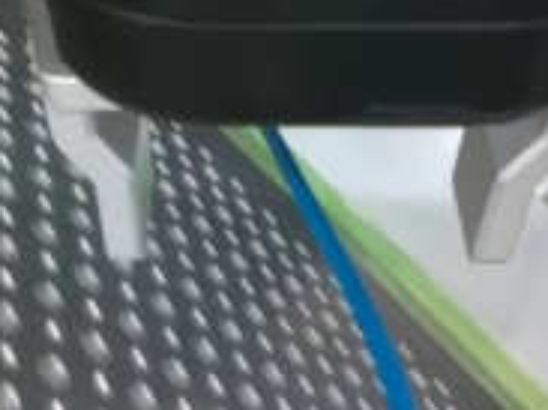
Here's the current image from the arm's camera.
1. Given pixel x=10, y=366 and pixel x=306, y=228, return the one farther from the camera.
pixel x=306, y=228
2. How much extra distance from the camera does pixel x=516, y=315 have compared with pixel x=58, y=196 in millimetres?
200 mm
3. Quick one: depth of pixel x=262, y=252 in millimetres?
367 mm
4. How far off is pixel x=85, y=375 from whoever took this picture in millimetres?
248 mm
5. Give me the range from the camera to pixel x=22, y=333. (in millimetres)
244 mm
